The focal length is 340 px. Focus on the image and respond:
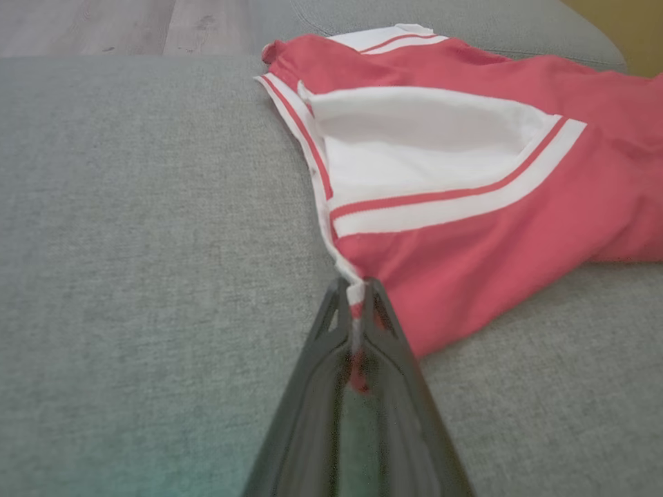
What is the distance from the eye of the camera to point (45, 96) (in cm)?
18.3

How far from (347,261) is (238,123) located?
104 millimetres

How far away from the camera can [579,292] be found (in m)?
0.124

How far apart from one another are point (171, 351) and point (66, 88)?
0.576 feet

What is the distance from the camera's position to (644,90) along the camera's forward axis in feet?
0.736

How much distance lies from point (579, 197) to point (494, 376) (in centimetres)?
8.9

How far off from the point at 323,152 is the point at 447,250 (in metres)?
0.070

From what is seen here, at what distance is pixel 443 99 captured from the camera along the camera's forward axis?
0.159 m

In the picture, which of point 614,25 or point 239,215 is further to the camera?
point 614,25

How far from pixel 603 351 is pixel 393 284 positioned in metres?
0.080

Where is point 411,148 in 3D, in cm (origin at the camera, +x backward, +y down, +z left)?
(-16.2, -4.8, -3.9)

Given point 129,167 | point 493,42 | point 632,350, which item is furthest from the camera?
point 493,42

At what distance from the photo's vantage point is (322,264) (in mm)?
122

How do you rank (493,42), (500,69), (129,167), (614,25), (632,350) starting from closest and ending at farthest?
(632,350) → (129,167) → (500,69) → (493,42) → (614,25)

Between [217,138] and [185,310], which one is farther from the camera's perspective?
[217,138]

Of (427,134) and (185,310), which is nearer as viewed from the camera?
(185,310)

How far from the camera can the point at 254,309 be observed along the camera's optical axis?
0.360 ft

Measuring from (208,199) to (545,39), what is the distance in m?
0.532

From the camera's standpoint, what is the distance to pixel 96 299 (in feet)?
0.355

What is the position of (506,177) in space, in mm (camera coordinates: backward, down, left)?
(-144, -31, -77)

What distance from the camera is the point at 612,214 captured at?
4.92 inches

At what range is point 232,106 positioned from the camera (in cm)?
18.5

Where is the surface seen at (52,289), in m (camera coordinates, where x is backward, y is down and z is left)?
(-0.109, 0.013, 0.088)
